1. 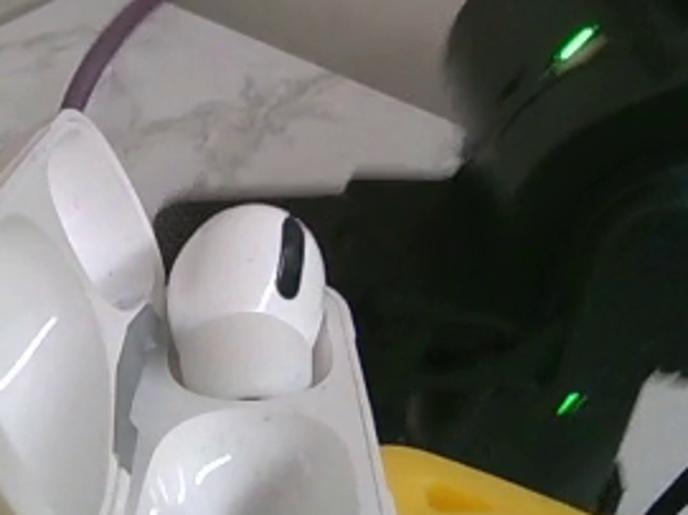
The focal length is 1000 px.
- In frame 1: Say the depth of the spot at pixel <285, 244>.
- It's about 3.9 inches away.
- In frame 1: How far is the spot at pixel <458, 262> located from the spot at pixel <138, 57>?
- 22.5 inches or so.
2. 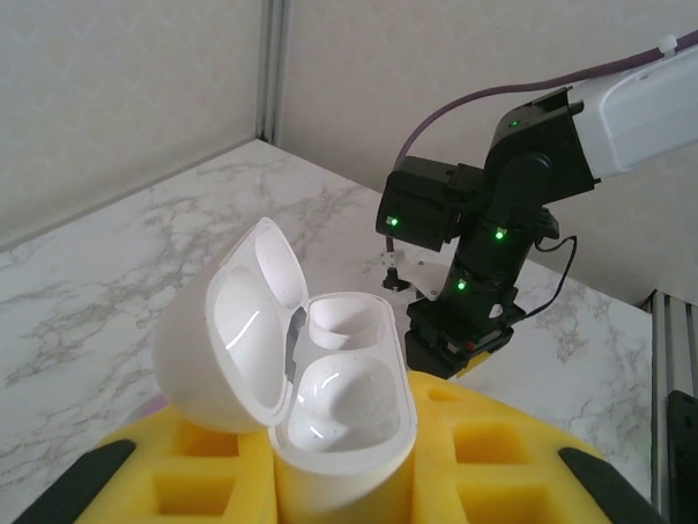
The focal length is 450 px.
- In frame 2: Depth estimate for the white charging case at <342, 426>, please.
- Its depth is about 2.7 inches.
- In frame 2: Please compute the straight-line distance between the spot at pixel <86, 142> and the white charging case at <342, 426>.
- ~25.2 inches
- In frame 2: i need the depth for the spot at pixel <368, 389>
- 2.9 inches or so.
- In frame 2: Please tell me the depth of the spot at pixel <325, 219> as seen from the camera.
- It's about 26.9 inches away.
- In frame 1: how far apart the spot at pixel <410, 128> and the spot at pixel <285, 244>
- Straight line: 25.7 inches.
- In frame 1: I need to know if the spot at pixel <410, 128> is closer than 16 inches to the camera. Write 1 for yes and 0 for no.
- 0
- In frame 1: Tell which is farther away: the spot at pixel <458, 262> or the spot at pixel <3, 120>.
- It's the spot at pixel <3, 120>.
